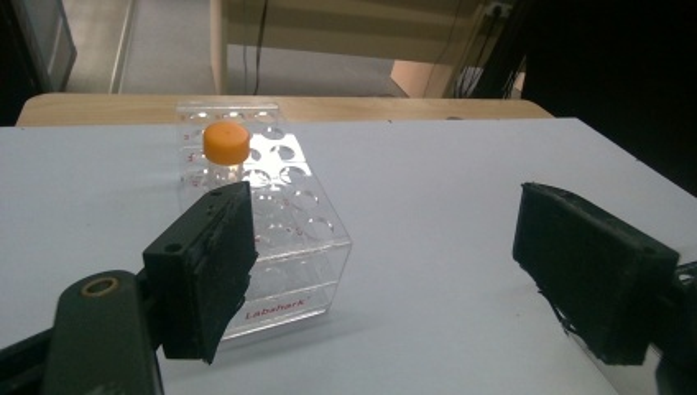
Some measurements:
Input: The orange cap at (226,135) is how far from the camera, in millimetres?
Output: 162 millimetres
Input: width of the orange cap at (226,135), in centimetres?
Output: 1.9 centimetres
